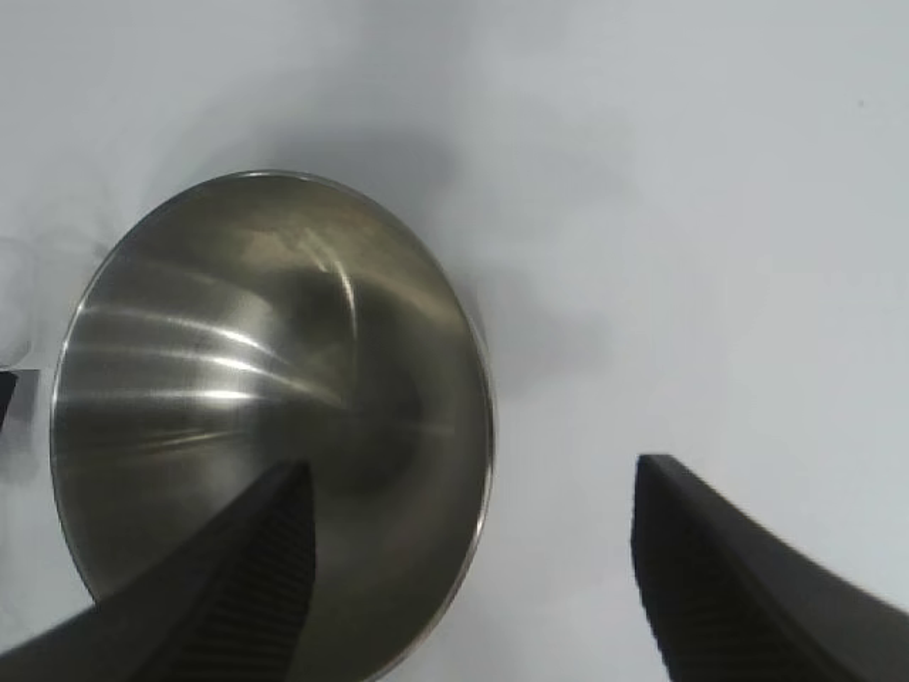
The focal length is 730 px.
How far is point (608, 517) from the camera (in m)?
0.320
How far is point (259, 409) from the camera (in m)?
0.356
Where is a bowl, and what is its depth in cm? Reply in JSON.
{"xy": [271, 412], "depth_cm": 35.6}
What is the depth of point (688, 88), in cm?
33.7
